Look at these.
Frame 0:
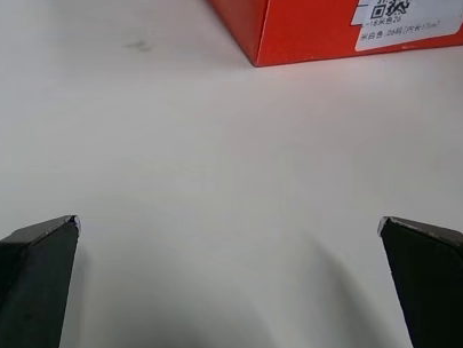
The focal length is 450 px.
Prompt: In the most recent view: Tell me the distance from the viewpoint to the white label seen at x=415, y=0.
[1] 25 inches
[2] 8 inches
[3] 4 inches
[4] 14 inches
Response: [2] 8 inches

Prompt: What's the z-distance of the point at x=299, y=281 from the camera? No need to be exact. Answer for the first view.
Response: 5 inches

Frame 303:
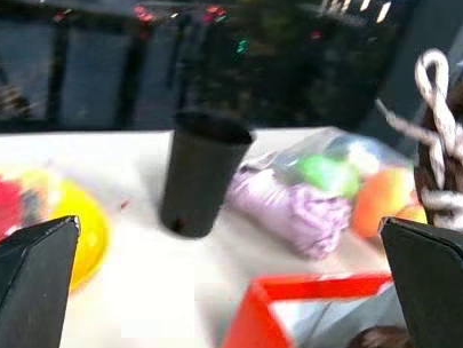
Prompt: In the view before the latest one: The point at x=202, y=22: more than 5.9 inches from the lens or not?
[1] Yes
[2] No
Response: [1] Yes

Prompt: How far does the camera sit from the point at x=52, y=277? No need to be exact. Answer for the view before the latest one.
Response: 3 inches

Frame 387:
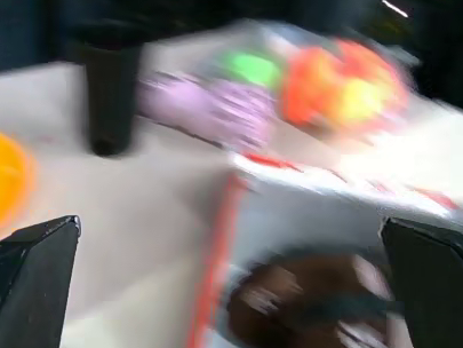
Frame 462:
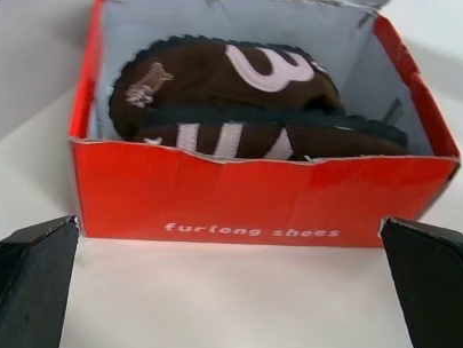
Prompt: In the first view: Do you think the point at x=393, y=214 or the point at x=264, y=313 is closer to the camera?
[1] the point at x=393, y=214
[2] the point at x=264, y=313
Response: [2] the point at x=264, y=313

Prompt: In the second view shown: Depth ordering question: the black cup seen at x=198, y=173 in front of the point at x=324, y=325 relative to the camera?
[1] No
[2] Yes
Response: [1] No

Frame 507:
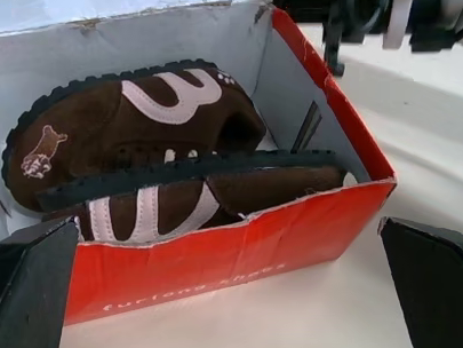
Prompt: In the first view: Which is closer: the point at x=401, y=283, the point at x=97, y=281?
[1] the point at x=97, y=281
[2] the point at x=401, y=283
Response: [2] the point at x=401, y=283

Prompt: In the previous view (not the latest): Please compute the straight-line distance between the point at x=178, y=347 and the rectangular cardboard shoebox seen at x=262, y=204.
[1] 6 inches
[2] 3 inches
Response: [2] 3 inches

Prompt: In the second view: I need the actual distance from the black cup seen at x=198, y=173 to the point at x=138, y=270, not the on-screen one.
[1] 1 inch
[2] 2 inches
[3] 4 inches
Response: [3] 4 inches

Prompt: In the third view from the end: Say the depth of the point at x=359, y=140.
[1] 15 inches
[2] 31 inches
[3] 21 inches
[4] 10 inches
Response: [3] 21 inches

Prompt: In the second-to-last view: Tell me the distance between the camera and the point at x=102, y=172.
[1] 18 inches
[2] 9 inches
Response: [2] 9 inches

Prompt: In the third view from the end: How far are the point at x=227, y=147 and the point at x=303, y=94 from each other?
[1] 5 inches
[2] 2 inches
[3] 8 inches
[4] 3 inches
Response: [1] 5 inches

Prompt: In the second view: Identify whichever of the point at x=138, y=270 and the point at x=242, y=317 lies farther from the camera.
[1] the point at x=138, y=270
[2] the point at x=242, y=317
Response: [1] the point at x=138, y=270

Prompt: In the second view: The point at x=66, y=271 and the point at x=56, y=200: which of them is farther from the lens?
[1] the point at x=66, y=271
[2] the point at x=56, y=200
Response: [2] the point at x=56, y=200

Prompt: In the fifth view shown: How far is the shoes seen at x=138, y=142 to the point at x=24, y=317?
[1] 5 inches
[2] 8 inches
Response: [2] 8 inches

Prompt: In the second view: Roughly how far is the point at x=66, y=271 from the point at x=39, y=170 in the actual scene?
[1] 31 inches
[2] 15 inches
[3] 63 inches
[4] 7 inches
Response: [2] 15 inches

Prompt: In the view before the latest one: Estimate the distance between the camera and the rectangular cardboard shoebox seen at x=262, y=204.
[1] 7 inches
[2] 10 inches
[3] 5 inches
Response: [2] 10 inches

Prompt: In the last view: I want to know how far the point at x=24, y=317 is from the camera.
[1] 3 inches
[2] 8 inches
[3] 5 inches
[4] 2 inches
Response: [1] 3 inches

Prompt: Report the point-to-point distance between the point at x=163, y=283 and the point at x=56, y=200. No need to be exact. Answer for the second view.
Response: 5 inches

